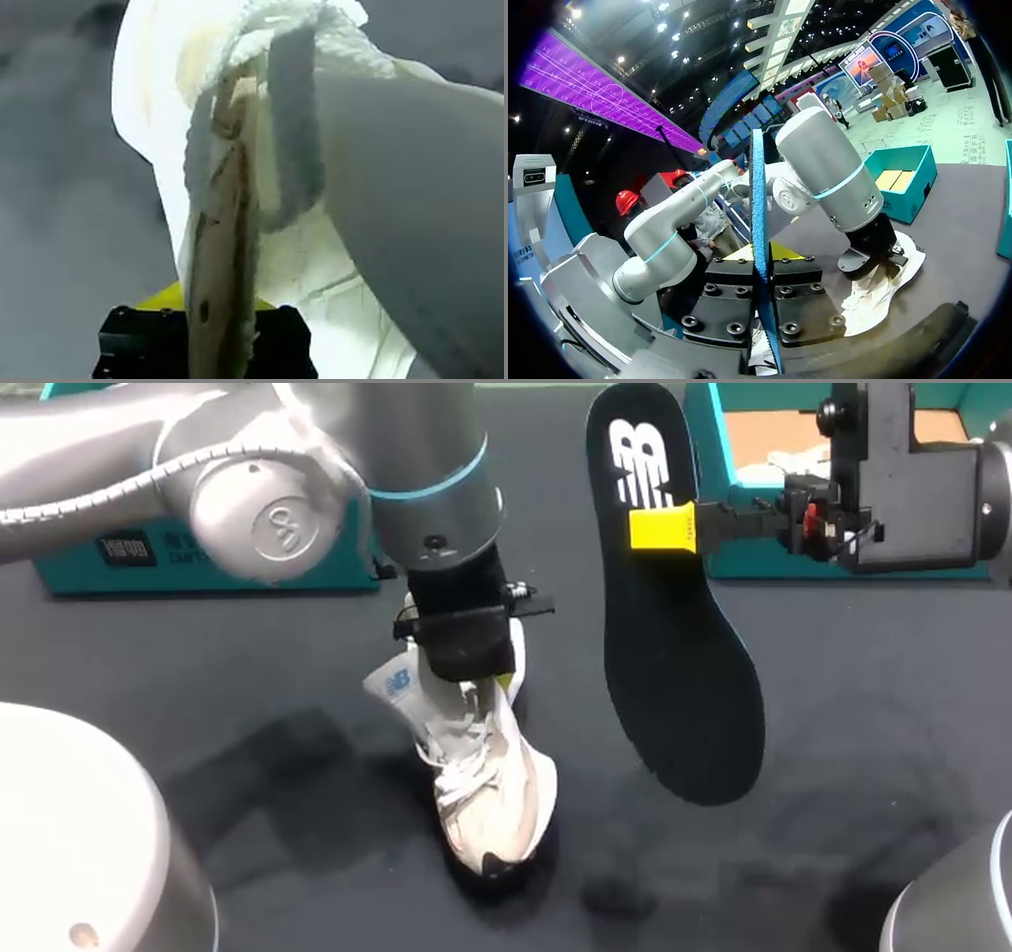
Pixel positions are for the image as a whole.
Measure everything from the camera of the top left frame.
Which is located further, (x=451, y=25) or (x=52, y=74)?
(x=52, y=74)

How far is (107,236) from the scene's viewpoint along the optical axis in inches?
8.55

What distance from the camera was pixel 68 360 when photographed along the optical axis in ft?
0.745

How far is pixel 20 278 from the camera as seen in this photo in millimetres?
226

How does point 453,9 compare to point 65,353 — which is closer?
point 453,9

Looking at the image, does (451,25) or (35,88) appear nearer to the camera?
(451,25)

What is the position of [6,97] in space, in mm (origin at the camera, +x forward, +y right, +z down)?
(219, -222, -80)

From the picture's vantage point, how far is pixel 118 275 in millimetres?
218

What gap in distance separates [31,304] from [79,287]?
0.067 m

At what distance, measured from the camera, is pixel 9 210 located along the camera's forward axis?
0.732 feet

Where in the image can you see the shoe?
[383, 194]

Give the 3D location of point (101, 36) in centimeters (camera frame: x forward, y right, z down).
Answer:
(21.1, -11.7, -11.9)

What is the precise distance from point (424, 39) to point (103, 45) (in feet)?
0.816

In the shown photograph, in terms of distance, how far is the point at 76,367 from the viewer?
0.744 feet

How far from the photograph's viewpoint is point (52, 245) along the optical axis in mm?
221

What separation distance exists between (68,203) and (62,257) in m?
0.046

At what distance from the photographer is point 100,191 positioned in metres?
0.216

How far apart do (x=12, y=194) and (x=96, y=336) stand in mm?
142
